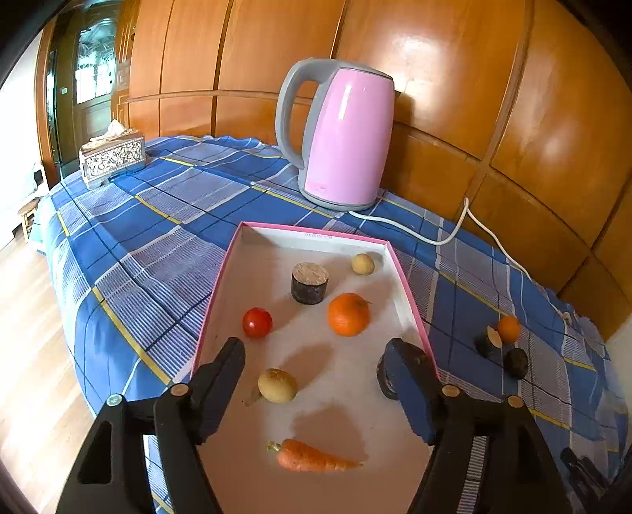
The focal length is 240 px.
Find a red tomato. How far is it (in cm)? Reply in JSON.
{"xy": [257, 320], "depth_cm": 18.8}
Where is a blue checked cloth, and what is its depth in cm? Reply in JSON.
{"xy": [137, 248], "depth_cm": 24.6}
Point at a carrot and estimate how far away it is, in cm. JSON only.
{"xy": [295, 456], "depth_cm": 11.8}
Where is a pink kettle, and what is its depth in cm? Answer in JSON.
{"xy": [350, 118], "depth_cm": 28.7}
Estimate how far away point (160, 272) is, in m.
0.23
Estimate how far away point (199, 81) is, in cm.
52.8
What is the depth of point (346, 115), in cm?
28.4
